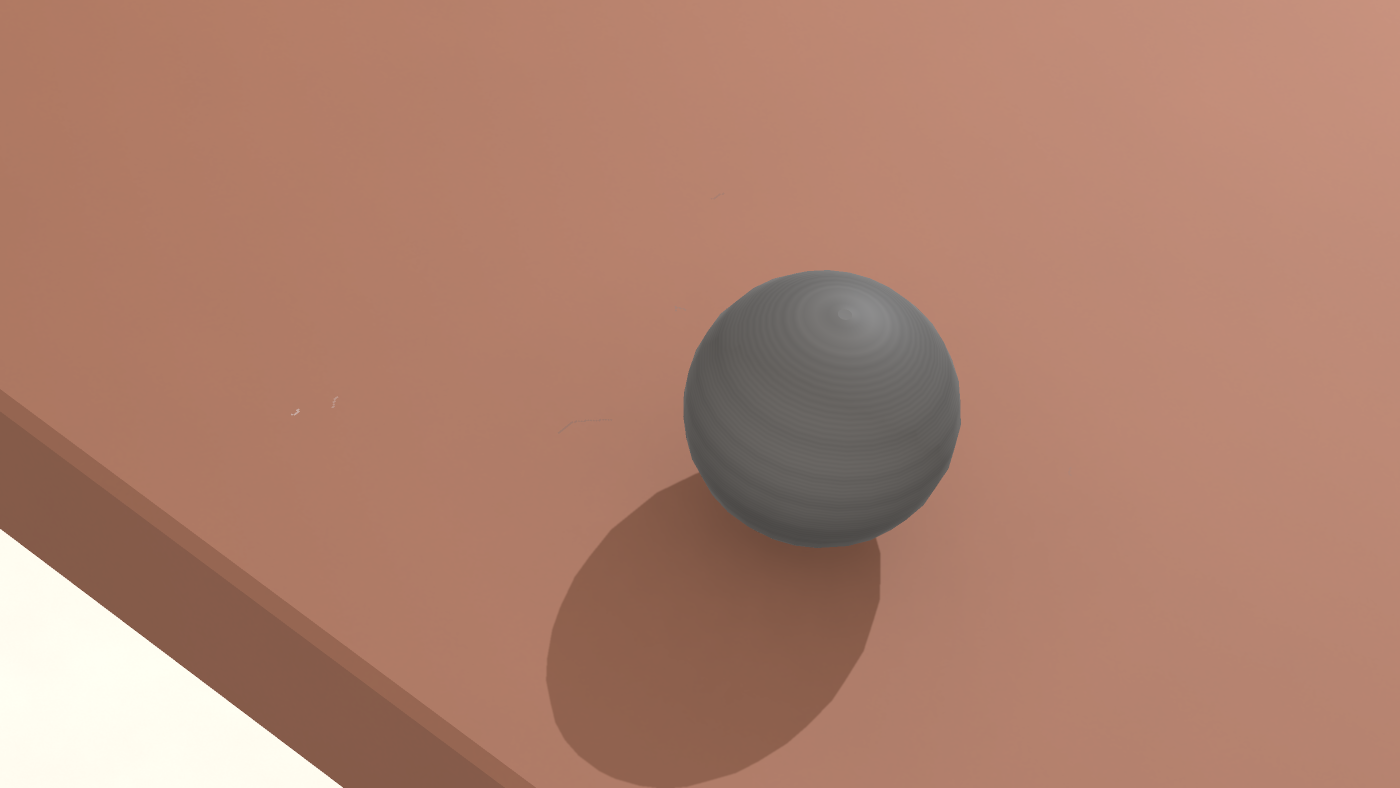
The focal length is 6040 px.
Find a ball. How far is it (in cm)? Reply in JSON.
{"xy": [822, 409], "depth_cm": 91.0}
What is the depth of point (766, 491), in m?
0.92
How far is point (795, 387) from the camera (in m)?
0.91
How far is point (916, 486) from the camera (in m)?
0.92
